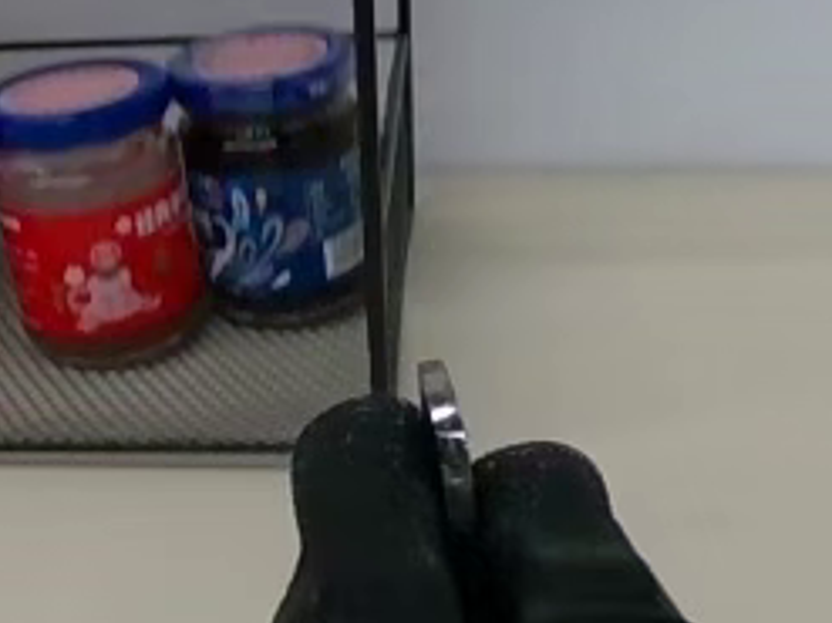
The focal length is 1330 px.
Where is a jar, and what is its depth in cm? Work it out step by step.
Position in the image: (82, 156)
Opposite edges: (64, 66), (118, 361)
Span in the image = sqrt((118 - 64)**2 + (361 - 66)**2) = 300 px
Actual span ~ 9.2 cm
Depth = focal length * actual span / span in the image = 1330 * 9.2 / 300 = 40.8 cm
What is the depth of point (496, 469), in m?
0.094
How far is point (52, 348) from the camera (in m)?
0.416
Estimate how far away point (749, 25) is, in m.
0.518
